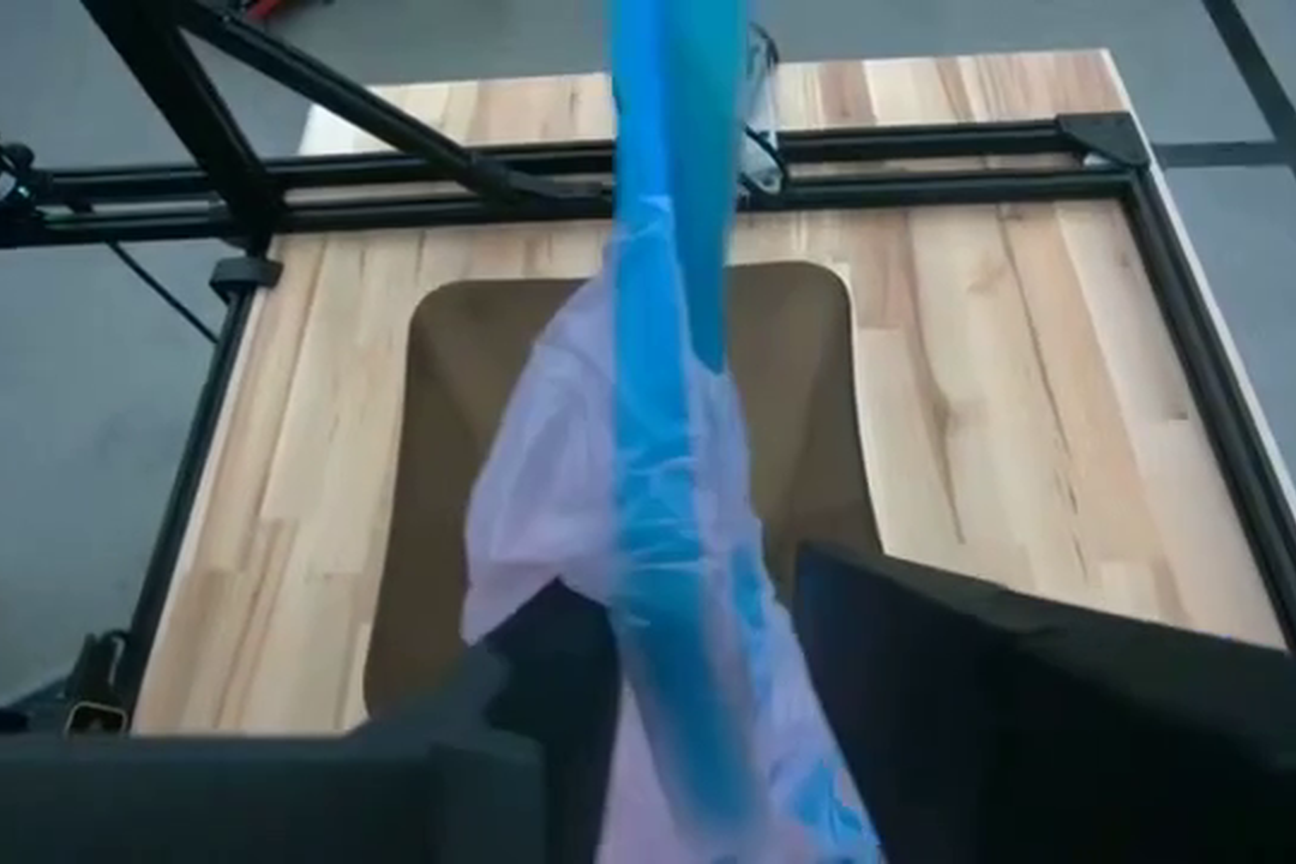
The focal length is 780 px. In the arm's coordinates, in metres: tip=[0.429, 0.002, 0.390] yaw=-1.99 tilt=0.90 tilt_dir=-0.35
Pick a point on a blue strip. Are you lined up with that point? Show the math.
Blue strip: at (680, 627)
Where the gripper would land, going straight down: (710, 569)
Gap right in the picture ~ -0.004 m
Gap up in the picture ~ -0.013 m
Picture right, in the arm's axes = (cos(yaw), sin(yaw)) = (cos(-1.99), sin(-1.99)) = (-0.407, -0.913)
Picture up, in the arm's axes = (-sin(yaw), cos(yaw)) = (0.913, -0.407)
Move = gap right * picture right + gap up * picture up = -0.004 * (-0.407, -0.913) + (-0.013) * (0.913, -0.407) = (-0.010, 0.009) m
Goal = tip + move = (0.429, 0.002) + (-0.010, 0.009) = (0.419, 0.011) m
Distance to move = sqrt((-0.010)**2 + 0.009**2) = 0.013 m
Lined up (within 0.02 m)? 0.013 < 0.02, so yes
